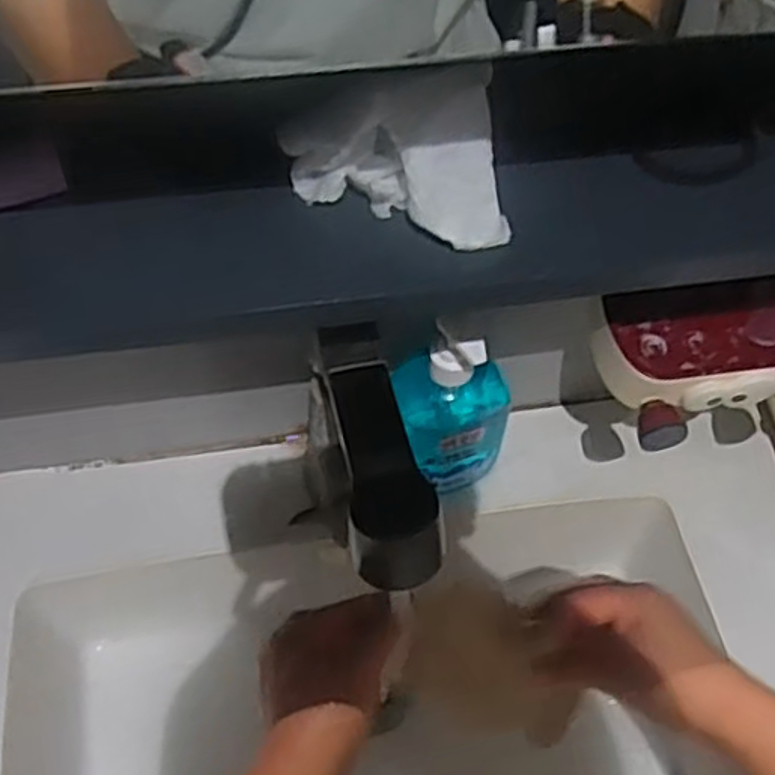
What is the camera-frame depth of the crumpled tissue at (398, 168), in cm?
38.8
